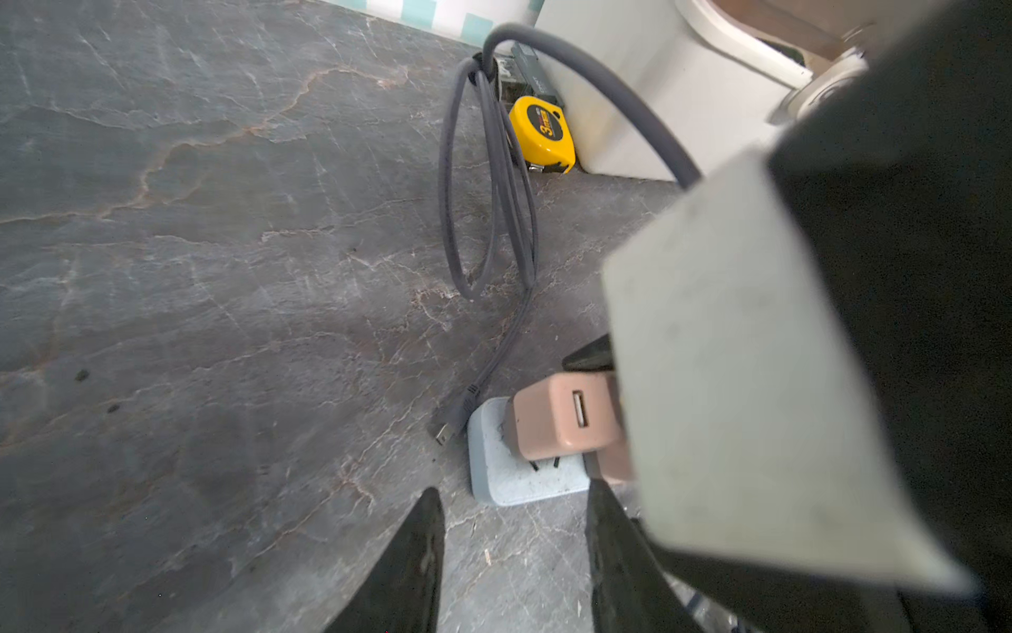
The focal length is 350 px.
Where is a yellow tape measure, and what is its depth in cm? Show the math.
Position in the image: (539, 126)
Opposite edges: (529, 96), (556, 172)
Span in the image = sqrt((556 - 529)^2 + (172 - 96)^2) = 81 px
True span ≈ 6.2 cm
Distance = focal length * true span / span in the image = 350 * 6.2 / 81 = 26.8 cm
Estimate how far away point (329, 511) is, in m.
0.146
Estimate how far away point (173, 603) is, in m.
0.119
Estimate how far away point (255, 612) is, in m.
0.126
